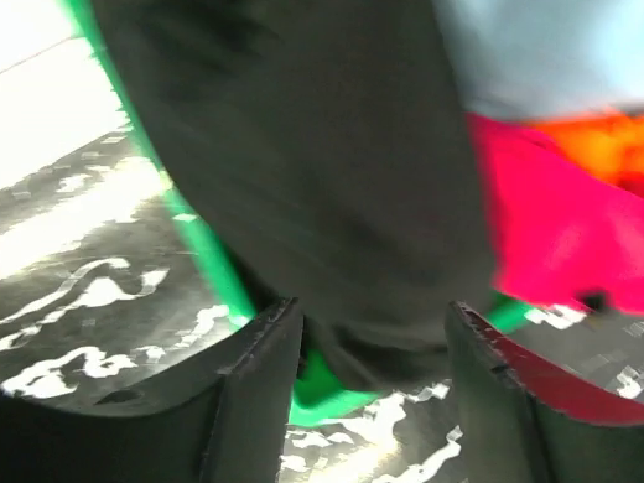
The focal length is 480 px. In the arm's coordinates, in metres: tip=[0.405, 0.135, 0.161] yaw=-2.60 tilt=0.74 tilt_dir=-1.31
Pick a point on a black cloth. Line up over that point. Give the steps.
Black cloth: pixel (287, 79)
Spot straight below the gripper: (340, 278)
Gap right in the image: about -0.021 m
Gap up in the image: about 0.078 m
Image right, in the arm's axes = (cos(yaw), sin(yaw)) = (cos(-2.60), sin(-2.60)) = (-0.857, -0.516)
Image up, in the arm's axes = (-sin(yaw), cos(yaw)) = (0.516, -0.857)
Move = gap right * image right + gap up * image up = -0.021 * (-0.857, -0.516) + 0.078 * (0.516, -0.857) = (0.058, -0.056) m
Goal = tip + move = (0.405, 0.135) + (0.058, -0.056) = (0.463, 0.079) m
Length of the move = sqrt(0.058^2 + (-0.056)^2) = 0.081 m
Lined up already (within 0.02 m)? 0.081 >= 0.02, so no
